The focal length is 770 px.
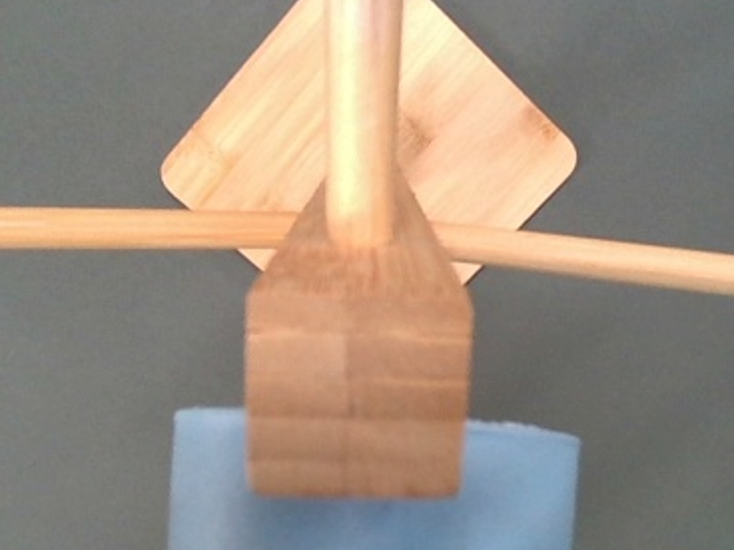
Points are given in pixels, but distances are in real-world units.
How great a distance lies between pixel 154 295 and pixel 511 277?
20.1cm

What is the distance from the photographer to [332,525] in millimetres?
119

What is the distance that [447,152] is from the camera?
1.346 ft

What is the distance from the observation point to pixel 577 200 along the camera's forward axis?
0.42 m

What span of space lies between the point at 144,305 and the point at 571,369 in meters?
0.25

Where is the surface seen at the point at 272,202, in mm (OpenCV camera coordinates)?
(-50, -38, 413)

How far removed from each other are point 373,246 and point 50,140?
0.36 meters

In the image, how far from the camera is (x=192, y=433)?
0.400 feet

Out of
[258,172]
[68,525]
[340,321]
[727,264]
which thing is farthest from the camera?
[68,525]

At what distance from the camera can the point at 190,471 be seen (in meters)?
0.12

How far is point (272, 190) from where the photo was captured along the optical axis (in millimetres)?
412

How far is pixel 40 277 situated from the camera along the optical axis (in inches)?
17.03

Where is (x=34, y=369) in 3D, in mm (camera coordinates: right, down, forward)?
(-191, 55, 442)

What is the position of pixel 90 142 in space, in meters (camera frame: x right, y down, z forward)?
(-0.148, -0.070, 0.419)

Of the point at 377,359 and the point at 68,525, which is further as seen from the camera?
the point at 68,525

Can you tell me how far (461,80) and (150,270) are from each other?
19.7 cm

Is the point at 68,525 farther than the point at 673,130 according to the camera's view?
Yes

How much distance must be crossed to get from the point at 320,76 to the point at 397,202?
277mm

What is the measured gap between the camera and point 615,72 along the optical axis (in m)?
0.41

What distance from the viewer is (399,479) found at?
0.285 feet

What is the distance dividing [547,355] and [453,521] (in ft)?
1.09

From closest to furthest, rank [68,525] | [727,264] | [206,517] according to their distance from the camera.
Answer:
[206,517], [727,264], [68,525]

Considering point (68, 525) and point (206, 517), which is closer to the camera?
point (206, 517)
